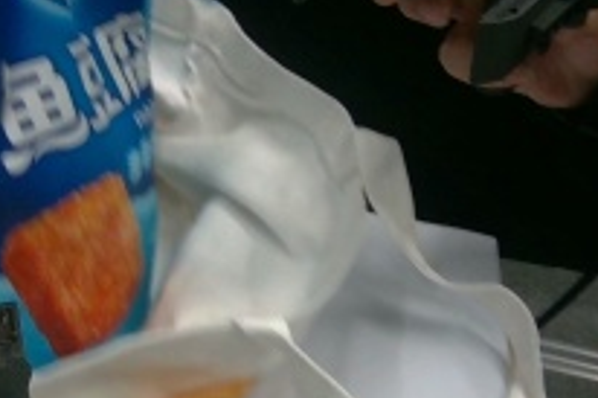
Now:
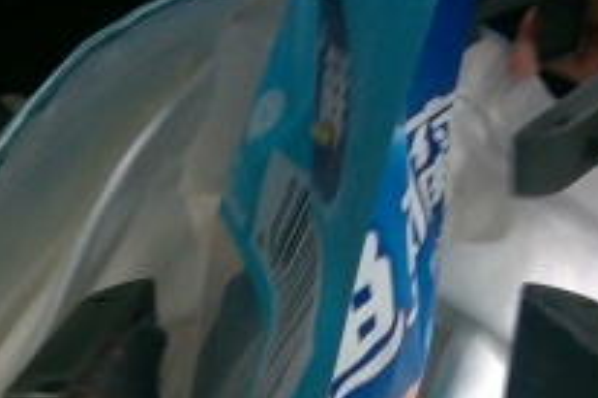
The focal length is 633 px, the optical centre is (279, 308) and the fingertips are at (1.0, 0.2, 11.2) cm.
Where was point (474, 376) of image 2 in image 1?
[208, 224]
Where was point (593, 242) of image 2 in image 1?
[298, 136]
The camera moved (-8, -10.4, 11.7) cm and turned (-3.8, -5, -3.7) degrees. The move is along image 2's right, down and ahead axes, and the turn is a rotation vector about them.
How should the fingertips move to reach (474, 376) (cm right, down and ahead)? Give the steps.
Match in image 1: (208, 224)
Lens distortion: small
Without the rotation = (208, 224) rotated by (3.8, 5, 3.7) degrees = (270, 179)
Parallax in x = 270 - 474 = -204 px
Pixels from centre = 270 - 279 = -9 px
Depth = (focal length * move right - pixels from centre * move ahead) / parallax = (633 * (-8) - (-9) * 11.7) / (-204) = (-5064 - (-105.3)) / (-204) = -4958.7 / (-204) = 24.3 cm
Right of the camera = (x - centre x) * depth / focal length = (474 - 279) * 24.3 / 633 = 7.5 cm
Down from the camera = (y - centre y) * depth / focal length = (376 - 308) * 24.3 / 633 = 2.6 cm
From the fingertips = (right, down, depth) - fingertips = (7.5, 2.6, 24.3) - (1.0, 0.2, 11.2) = (6.5, 2.4, 13.1) cm
Between the fingers? no
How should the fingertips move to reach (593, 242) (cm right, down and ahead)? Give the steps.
Match in image 1: (298, 136)
Lens distortion: small
Without the rotation = (298, 136) rotated by (3.8, 5, 3.7) degrees = (367, 92)
Parallax in x = 367 - 593 = -226 px
Pixels from centre = 367 - 279 = 88 px
Depth = (focal length * move right - pixels from centre * move ahead) / parallax = (633 * (-8) - 88 * 11.7) / (-226) = (-5064 - 1029.6) / (-226) = -6093.6 / (-226) = 27.0 cm
Right of the camera ~ 13.6 cm
Down from the camera ~ -2.8 cm
From the fingertips = (right, down, depth) - fingertips = (13.6, -2.8, 27.0) - (1.0, 0.2, 11.2) = (12.6, -3.0, 15.8) cm
Between the fingers? no
